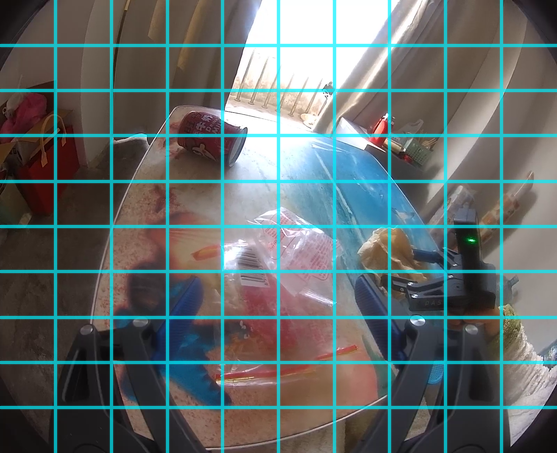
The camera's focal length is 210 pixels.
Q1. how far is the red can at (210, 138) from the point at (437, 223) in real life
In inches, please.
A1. 60.9 inches

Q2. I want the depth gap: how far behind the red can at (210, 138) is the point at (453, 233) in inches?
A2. 39.0 inches

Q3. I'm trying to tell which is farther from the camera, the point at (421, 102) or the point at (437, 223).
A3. the point at (437, 223)

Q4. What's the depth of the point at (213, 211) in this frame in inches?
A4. 9.6 inches

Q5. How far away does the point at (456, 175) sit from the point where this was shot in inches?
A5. 41.3 inches

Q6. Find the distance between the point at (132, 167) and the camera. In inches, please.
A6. 33.6 inches

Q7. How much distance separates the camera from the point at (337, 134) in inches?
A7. 48.1 inches

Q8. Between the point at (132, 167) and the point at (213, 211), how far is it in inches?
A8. 36.6 inches

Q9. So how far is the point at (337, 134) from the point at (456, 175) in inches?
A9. 34.4 inches

